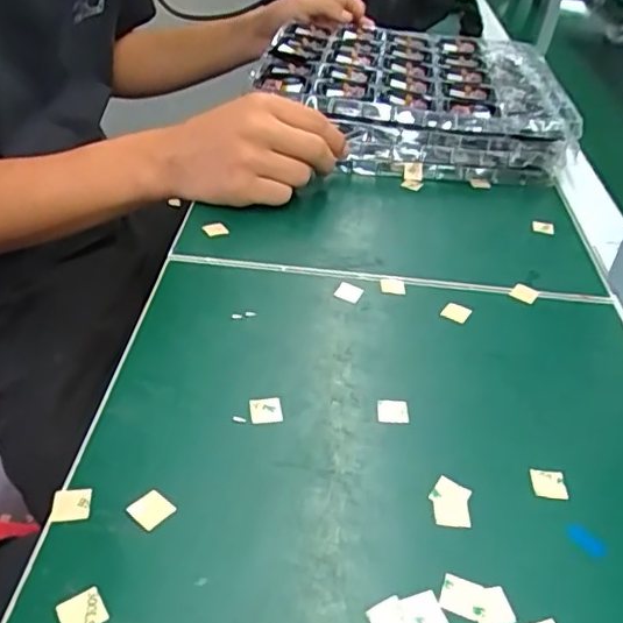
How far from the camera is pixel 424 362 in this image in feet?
1.226

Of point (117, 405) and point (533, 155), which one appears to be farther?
point (533, 155)

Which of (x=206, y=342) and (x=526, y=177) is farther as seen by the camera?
(x=526, y=177)

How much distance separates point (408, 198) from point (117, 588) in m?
0.388

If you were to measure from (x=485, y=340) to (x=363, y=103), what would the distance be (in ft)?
0.776

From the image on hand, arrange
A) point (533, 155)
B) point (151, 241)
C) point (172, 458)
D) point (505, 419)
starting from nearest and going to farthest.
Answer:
point (172, 458)
point (505, 419)
point (533, 155)
point (151, 241)

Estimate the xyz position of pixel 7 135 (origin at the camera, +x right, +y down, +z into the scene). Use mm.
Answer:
(-286, -165, 618)

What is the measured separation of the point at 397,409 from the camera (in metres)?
0.343

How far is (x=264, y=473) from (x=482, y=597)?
0.107 meters

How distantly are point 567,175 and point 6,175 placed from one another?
0.461 meters

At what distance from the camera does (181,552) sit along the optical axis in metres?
0.272

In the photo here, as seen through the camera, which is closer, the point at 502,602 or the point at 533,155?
the point at 502,602

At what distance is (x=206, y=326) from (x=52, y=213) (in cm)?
21.7

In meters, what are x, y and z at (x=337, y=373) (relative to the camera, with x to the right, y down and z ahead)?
(0.014, 0.034, 0.363)

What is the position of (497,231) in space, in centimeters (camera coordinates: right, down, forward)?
(14.2, -6.1, 49.9)

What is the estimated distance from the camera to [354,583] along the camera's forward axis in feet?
0.870

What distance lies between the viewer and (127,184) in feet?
1.636

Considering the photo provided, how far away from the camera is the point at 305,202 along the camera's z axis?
51.8cm

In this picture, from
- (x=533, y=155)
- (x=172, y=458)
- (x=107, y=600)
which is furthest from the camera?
(x=533, y=155)

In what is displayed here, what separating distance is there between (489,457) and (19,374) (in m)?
0.489

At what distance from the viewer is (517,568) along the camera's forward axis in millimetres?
274

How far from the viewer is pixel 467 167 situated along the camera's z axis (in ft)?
1.822

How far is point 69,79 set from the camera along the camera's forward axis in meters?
0.699
